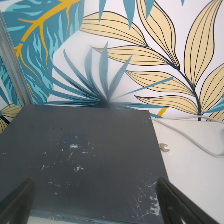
Is the dark network switch near [71, 155] sitting left or right of the fingertips? It's left for the dark network switch near [71, 155].
Report the distance the dark network switch near [71, 155] lies ahead of the fingertips along the gripper's heading. Use inches. Estimated 6.5 inches.
